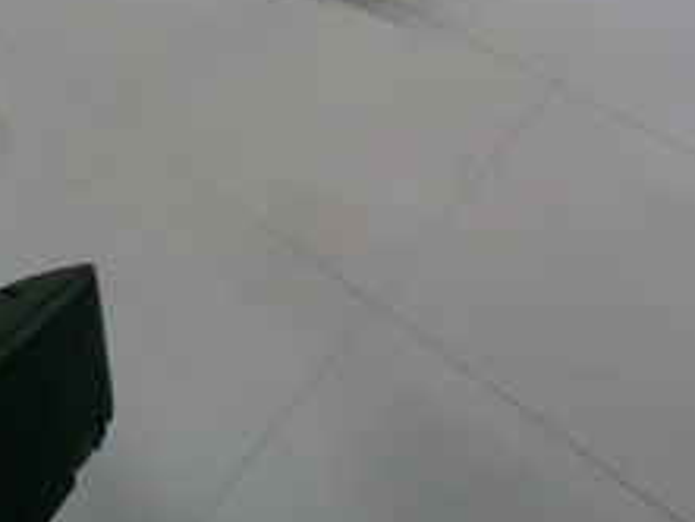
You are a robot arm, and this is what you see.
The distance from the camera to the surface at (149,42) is 24.8 centimetres.
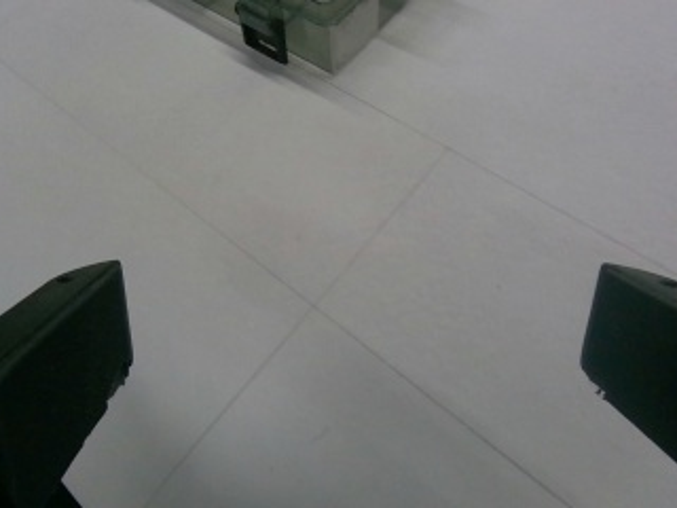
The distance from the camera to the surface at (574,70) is 21.9 centimetres.
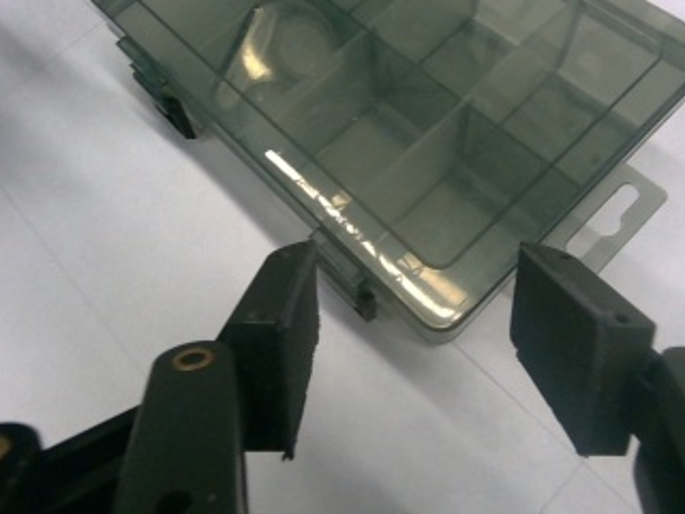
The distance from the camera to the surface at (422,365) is 16.9 centimetres.
